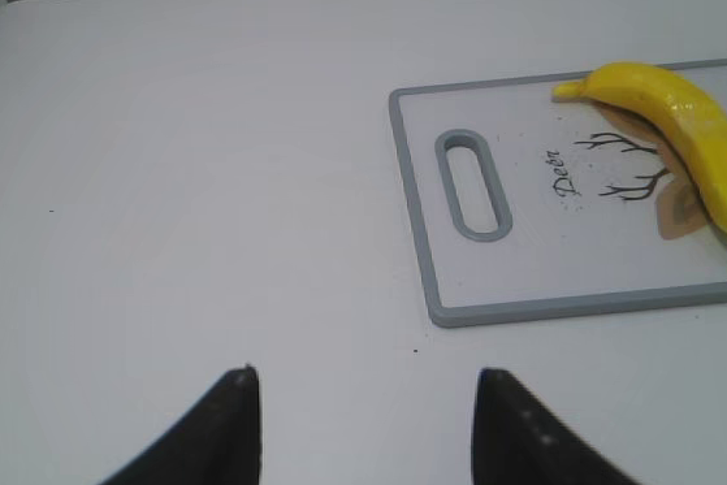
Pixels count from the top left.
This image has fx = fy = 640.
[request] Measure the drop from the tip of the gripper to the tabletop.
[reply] around 0.223 m
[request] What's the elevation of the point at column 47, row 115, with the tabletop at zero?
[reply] around 0.000 m
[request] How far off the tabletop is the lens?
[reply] around 0.337 m
